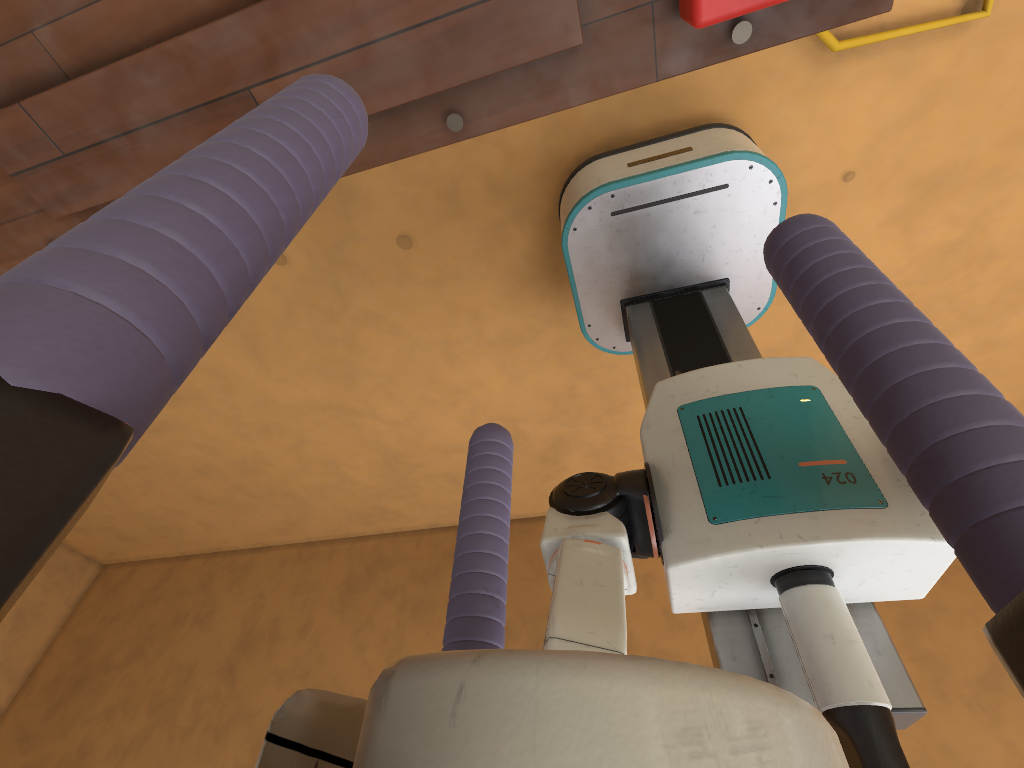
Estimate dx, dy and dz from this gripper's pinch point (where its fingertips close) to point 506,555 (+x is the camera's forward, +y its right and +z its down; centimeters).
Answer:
(0.6, -1.0, 8.1)

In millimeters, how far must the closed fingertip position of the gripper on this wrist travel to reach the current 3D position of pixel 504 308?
1440

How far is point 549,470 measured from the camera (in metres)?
2.193

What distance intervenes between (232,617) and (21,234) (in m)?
2.659

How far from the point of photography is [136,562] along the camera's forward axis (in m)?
3.077

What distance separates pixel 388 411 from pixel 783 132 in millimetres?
1599

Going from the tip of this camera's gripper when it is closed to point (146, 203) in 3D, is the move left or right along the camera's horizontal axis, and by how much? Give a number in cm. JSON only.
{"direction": "left", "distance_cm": 4.9}

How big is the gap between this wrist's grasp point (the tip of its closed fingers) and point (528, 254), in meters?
1.331

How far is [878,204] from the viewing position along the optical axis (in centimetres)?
127.2

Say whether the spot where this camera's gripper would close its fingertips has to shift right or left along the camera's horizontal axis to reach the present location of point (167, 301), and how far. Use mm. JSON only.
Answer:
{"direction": "left", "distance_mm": 43}

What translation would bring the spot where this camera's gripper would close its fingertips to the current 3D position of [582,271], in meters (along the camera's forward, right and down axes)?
(1.021, 0.165, -0.249)

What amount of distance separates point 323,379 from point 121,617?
2.330m

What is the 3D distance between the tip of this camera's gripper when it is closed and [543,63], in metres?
0.388

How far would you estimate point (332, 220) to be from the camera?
136.7 centimetres

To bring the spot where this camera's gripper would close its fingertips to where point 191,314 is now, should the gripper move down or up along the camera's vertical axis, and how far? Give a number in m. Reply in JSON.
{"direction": "down", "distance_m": 0.021}

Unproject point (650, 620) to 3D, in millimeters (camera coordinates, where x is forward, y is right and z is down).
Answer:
(1990, 587, 1003)

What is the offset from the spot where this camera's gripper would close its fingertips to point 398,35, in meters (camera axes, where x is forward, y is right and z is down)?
(0.258, -0.104, -0.266)

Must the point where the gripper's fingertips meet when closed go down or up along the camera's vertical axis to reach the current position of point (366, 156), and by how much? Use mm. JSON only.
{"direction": "up", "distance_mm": 208}

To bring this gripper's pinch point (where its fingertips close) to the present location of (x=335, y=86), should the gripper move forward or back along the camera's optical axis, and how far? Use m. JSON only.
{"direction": "back", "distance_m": 0.045}

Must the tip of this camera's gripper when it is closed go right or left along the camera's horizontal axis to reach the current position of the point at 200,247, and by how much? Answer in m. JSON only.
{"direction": "left", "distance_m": 0.043}
